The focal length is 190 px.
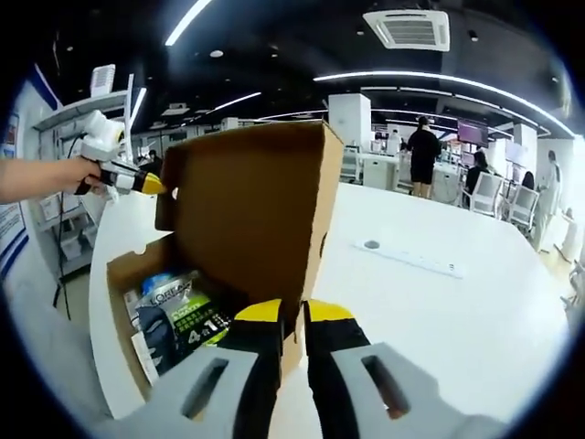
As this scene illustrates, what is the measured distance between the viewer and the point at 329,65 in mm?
2943

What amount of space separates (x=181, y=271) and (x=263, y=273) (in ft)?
0.58

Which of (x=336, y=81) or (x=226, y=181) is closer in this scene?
(x=226, y=181)

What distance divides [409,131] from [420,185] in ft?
13.73

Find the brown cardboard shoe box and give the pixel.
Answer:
(137, 302)

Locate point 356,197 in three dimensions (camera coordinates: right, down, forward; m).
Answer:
(0.274, -0.084, 0.807)

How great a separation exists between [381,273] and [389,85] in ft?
17.44

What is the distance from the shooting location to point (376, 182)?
2825mm

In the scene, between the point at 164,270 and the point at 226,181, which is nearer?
the point at 226,181

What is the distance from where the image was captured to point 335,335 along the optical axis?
2.71 inches

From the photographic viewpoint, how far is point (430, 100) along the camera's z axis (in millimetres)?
3700

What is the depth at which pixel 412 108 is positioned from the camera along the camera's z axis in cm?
449.0

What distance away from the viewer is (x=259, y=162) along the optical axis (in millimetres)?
188

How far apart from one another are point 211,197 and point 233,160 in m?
0.06

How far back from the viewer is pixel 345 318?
0.08m

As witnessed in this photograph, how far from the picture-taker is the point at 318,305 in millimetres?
98

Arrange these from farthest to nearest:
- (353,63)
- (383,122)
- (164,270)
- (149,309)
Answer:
(383,122)
(353,63)
(164,270)
(149,309)

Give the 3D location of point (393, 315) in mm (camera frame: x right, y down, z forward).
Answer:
(153, 151, 237)
